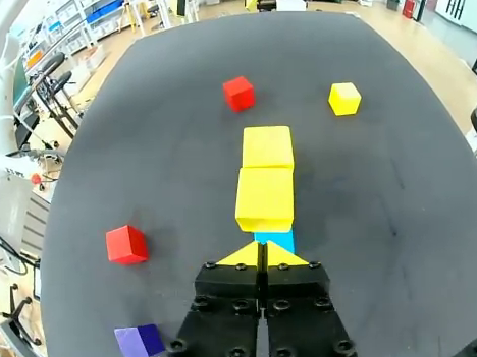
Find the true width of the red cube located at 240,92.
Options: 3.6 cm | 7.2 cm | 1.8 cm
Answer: 3.6 cm
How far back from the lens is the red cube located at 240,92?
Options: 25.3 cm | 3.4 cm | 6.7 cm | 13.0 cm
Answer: 25.3 cm
